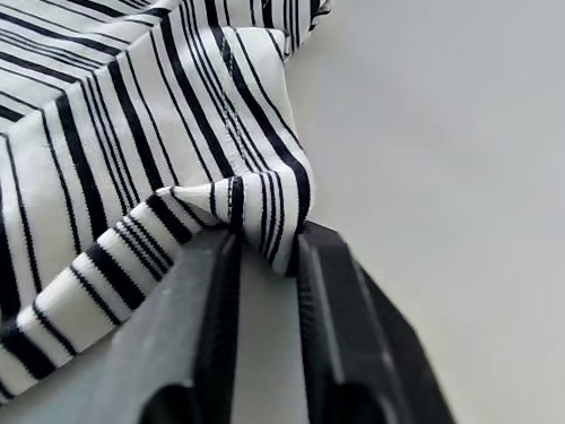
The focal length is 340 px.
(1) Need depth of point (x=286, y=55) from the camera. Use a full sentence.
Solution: The estimated depth of point (x=286, y=55) from the camera is 12.4 cm.
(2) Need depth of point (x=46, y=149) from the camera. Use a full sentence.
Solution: Point (x=46, y=149) appears at a camera distance of 9.3 cm.
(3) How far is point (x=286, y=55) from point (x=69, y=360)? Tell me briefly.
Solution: Straight-line distance, point (x=286, y=55) to point (x=69, y=360): 11.4 cm.
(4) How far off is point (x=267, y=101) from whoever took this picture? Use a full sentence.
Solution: The camera's distance to point (x=267, y=101) comes out to 11.0 cm.
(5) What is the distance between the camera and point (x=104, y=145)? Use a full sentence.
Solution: Point (x=104, y=145) is at a depth of 9.8 cm.
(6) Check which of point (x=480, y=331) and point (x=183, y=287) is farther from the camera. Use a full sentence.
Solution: Of point (x=480, y=331) and point (x=183, y=287), the one sitting further away is point (x=480, y=331).
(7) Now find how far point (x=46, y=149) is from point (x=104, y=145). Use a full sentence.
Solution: The distance from point (x=104, y=145) to point (x=46, y=149) is 1.4 cm.
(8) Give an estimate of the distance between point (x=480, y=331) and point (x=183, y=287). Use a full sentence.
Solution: Between point (x=480, y=331) and point (x=183, y=287), the distance is 8.1 cm.
